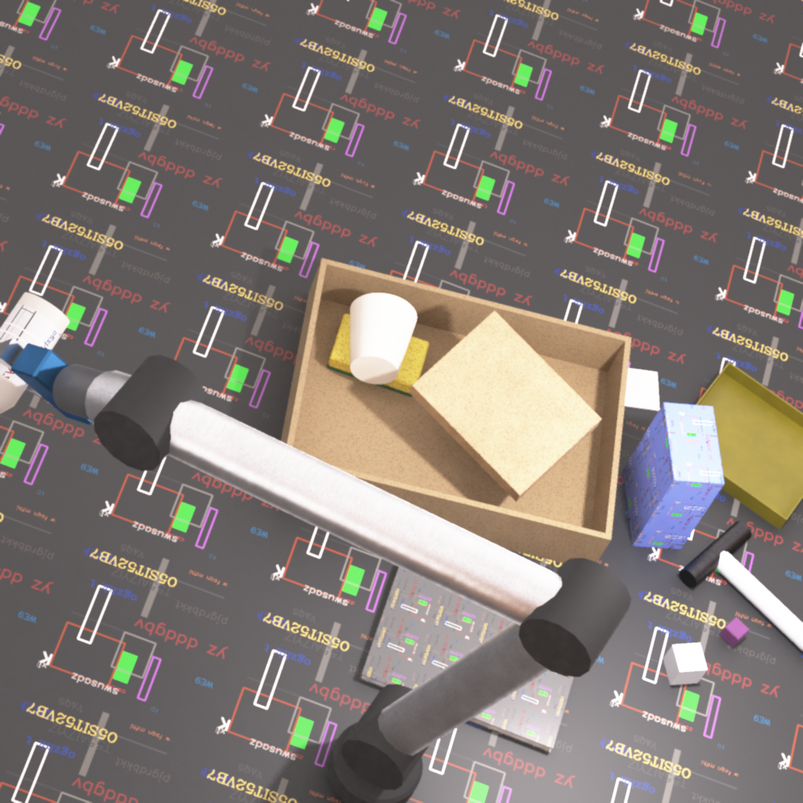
Prompt: If you stretched a string from the tile at (642, 389) straight to the box at (673, 475), how long would it be?
Response: 0.27 meters.

Prompt: Distance between the point at (299, 390) and the cup at (379, 336) please
Response: 0.13 meters.

Prompt: what is distance of the point at (768, 52) to the camera
Response: 3.74 meters.

Prompt: Find the distance between the tile at (642, 389) and the camera.
Response: 3.37 meters.

